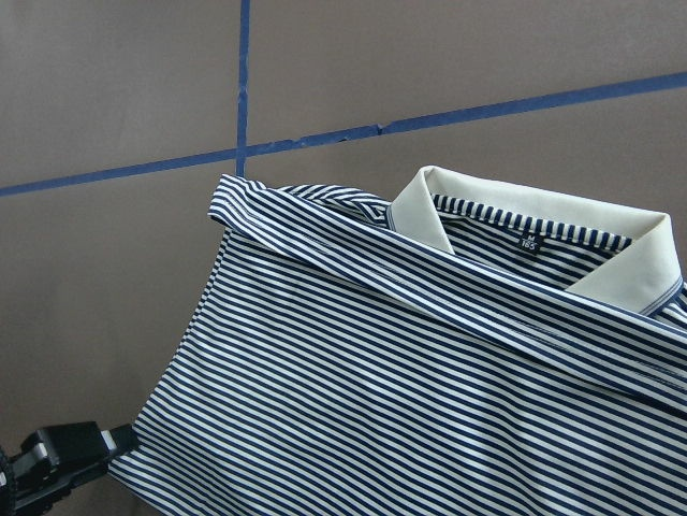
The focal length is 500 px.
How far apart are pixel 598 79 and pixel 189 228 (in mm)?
344

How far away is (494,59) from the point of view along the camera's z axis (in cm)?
36.9

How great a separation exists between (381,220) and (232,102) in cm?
19.7

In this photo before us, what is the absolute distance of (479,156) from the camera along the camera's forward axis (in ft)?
1.180

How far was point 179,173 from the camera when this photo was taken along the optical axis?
0.461 meters

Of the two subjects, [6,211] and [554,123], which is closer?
[554,123]

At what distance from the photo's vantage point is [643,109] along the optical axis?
1.069ft

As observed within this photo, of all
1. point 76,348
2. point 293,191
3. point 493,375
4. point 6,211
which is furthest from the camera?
point 6,211

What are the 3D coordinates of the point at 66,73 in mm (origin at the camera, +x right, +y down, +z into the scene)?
(-309, -202, 548)

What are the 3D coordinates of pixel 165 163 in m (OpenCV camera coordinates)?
(-0.169, -0.087, 0.469)

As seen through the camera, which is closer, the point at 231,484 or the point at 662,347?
the point at 662,347

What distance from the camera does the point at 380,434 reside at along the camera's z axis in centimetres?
32.3

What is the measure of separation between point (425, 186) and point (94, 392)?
0.351 meters

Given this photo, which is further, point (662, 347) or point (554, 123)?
point (554, 123)

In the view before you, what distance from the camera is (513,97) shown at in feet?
1.177

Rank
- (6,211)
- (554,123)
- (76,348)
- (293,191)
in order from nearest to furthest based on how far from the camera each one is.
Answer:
(554,123), (293,191), (76,348), (6,211)

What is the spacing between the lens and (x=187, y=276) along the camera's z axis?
0.437 m

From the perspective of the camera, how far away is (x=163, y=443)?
0.374 meters

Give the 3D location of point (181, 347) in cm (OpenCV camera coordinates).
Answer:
(-12.9, 7.2, 39.3)

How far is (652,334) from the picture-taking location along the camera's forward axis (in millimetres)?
271

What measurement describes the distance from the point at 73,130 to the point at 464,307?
45.3cm

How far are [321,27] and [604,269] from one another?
0.302 m

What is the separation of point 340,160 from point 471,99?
0.360 feet
